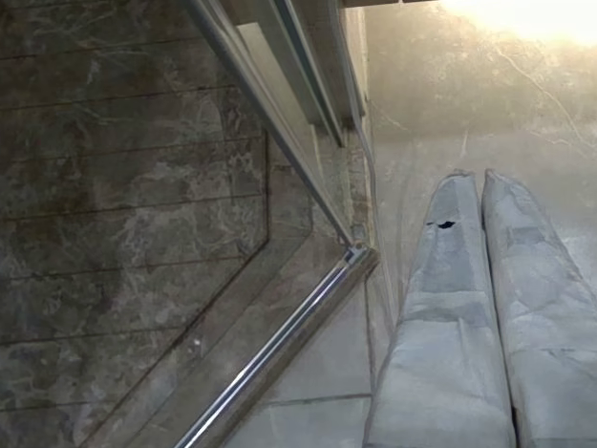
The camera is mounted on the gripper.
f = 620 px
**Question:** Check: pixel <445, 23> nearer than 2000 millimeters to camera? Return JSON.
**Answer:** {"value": true}

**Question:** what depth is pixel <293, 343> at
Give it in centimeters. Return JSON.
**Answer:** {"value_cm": 72.9}

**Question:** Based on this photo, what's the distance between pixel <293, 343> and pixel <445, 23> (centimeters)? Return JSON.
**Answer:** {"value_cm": 46.8}

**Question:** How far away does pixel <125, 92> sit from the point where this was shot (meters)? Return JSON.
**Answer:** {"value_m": 0.860}

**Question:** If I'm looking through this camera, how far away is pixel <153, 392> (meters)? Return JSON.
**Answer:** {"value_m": 0.743}

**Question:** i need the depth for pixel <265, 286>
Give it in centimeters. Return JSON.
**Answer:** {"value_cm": 75.3}

